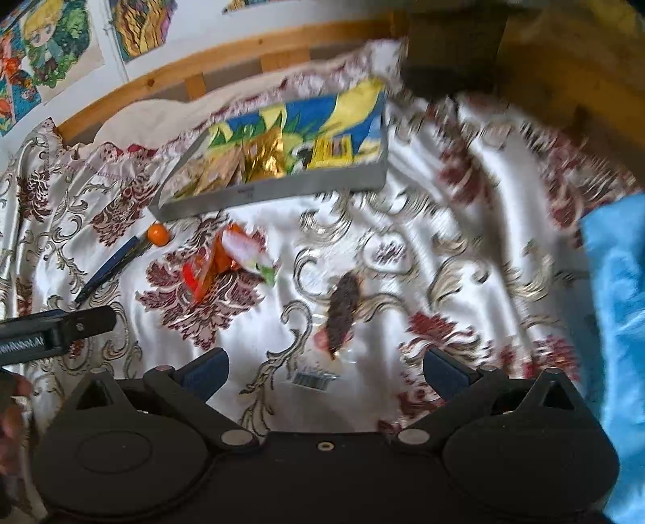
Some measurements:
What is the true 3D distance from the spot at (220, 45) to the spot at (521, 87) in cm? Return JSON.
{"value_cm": 63.1}

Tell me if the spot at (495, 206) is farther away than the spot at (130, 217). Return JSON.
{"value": false}

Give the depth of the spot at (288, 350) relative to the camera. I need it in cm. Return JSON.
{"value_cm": 24.2}

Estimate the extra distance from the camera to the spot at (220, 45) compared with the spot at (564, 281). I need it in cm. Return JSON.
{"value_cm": 31.7}

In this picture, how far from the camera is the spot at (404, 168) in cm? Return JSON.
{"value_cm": 35.4}

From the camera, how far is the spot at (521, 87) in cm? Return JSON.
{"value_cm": 30.4}

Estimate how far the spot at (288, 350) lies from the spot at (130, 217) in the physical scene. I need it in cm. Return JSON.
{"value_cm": 39.6}

